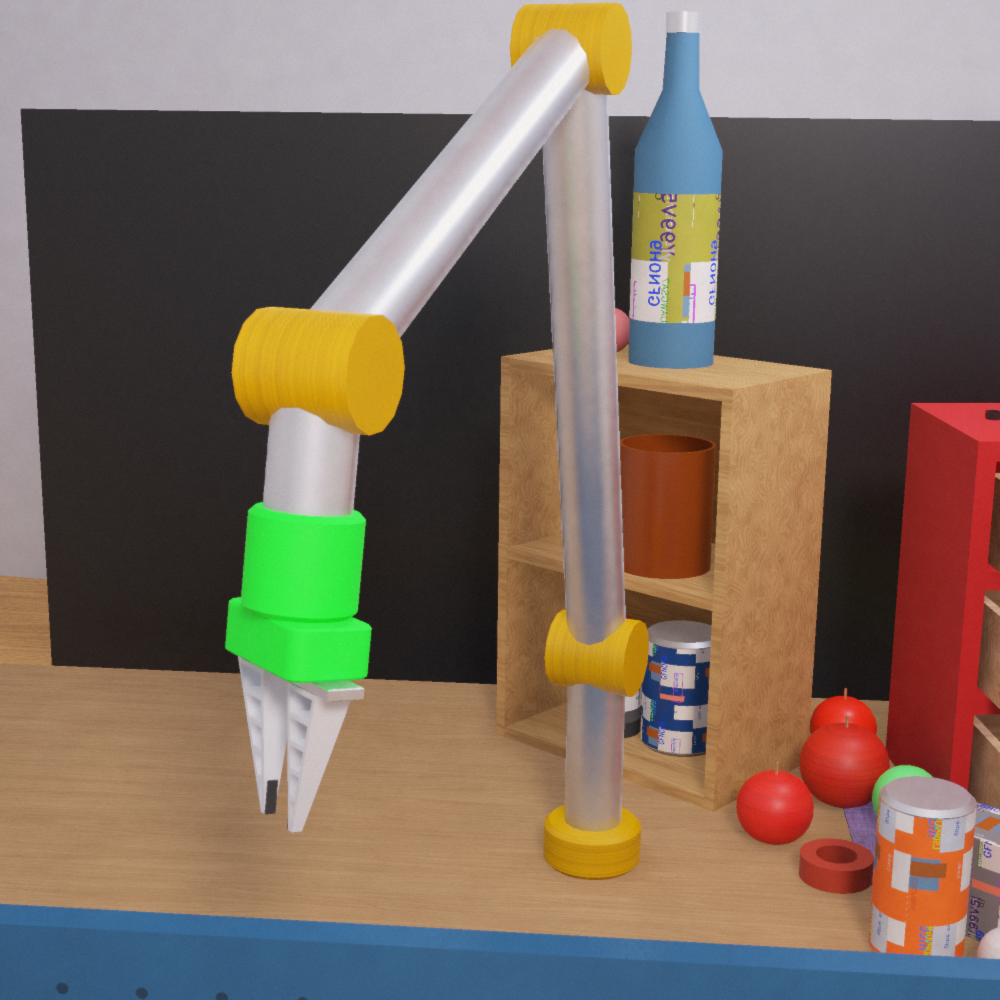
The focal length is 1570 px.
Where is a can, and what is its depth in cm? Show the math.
Position in the image: (922, 867)
Edges: (874, 862), (970, 869)
Size in the image = sqrt((970 - 874)^2 + (869 - 862)^2) = 96 px
Physical size ≈ 6.5 cm
Depth = focal length * physical size / size in the image = 1570 * 6.5 / 96 = 106.3 cm
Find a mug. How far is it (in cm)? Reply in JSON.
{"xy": [667, 505], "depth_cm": 135.7}
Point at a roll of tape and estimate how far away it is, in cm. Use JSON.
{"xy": [836, 866], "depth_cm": 120.8}
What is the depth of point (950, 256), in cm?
168.0
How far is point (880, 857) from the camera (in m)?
1.101
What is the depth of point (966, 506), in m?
1.259
